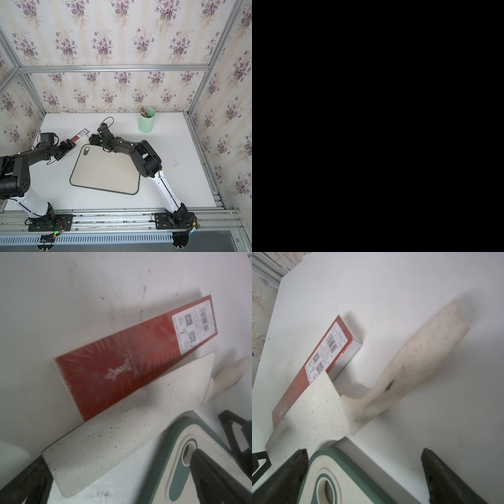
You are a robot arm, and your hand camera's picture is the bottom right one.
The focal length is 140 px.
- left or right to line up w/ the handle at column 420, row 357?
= right
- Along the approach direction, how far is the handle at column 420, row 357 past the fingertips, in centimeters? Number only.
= 3.7
